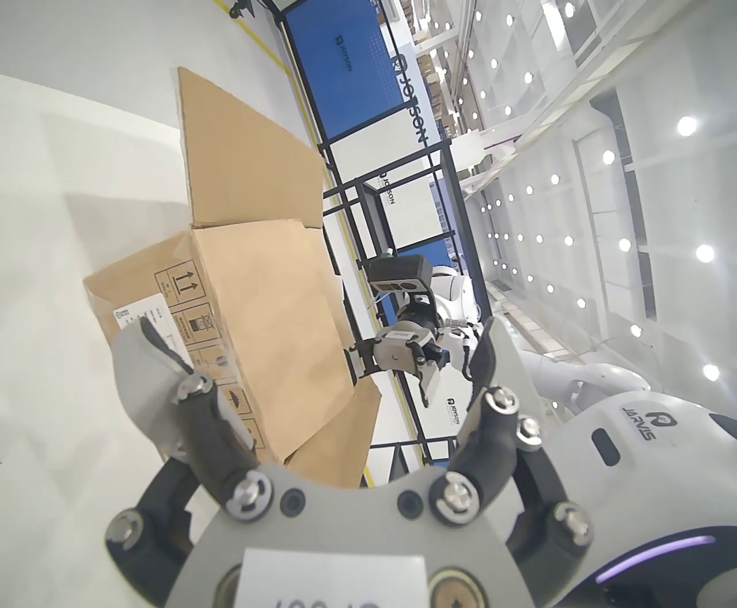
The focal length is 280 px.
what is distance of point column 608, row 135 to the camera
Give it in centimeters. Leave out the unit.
396.9
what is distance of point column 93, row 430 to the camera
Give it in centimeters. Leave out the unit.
24.3
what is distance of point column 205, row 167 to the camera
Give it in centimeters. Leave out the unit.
22.3
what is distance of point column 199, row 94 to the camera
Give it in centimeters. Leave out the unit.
20.8
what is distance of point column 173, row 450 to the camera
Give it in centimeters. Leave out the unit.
7.6
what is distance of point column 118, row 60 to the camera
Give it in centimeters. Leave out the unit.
103.2
